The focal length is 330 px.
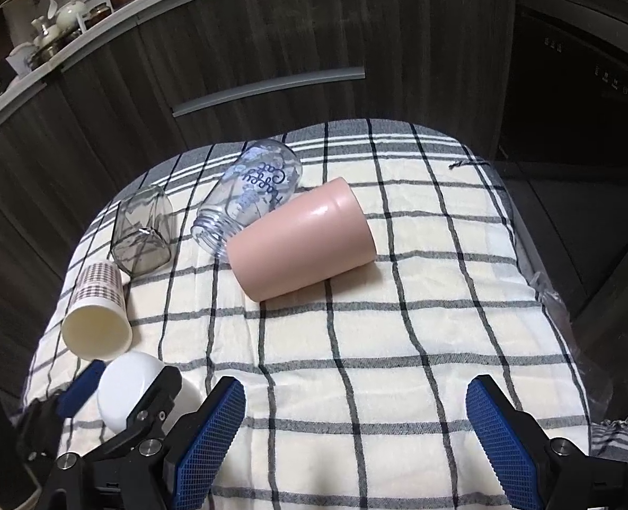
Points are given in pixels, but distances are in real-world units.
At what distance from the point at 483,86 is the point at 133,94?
1.05 m

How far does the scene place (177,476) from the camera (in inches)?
2.45

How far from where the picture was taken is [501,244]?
0.27 metres

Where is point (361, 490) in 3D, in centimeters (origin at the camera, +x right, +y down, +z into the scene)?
(2.6, 14.8, 16.7)

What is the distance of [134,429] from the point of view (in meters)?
0.13

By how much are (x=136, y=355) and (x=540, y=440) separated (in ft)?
0.76

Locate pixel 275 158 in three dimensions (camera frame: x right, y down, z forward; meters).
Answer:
(-0.039, -0.095, 0.314)

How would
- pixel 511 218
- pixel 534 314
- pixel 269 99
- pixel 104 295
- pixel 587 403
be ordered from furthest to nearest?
pixel 269 99 → pixel 511 218 → pixel 104 295 → pixel 534 314 → pixel 587 403

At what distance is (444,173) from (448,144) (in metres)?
0.07

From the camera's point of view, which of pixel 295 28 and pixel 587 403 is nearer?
pixel 587 403

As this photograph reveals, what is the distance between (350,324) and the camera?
0.25 m

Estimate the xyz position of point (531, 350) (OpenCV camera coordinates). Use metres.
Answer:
(0.163, 0.069, 0.199)

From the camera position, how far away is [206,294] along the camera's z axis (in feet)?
0.99

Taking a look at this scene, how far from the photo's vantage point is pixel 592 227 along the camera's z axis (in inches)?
18.08

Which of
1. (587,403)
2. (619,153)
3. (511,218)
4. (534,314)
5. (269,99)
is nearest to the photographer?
(587,403)

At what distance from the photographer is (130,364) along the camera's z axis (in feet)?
0.62

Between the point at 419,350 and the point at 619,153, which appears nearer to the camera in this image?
the point at 419,350

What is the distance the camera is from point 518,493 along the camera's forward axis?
0.06m

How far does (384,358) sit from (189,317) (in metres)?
0.18

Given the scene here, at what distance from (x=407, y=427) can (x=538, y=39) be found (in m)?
0.81

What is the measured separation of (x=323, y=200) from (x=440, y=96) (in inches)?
31.31

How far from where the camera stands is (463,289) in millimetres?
248
